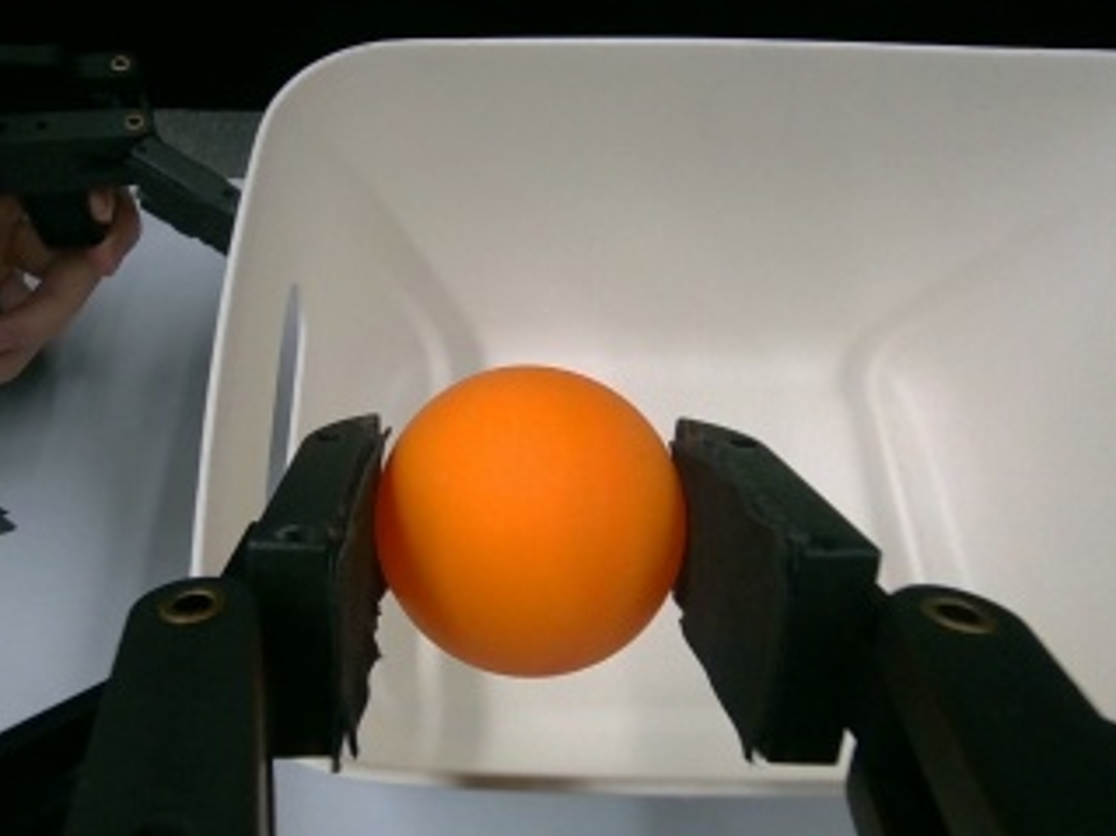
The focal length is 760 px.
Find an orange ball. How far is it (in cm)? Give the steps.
Pixel: (530, 491)
Edges: (530, 365), (530, 673)
Span in pixels = 673 - 365 = 308 px
Physical span ≈ 3.7 cm
Distance = focal length × physical span / span in pixels = 760 × 3.7 / 308 = 9.1 cm
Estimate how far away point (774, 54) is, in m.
0.21
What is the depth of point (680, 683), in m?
0.27
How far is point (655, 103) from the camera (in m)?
0.22
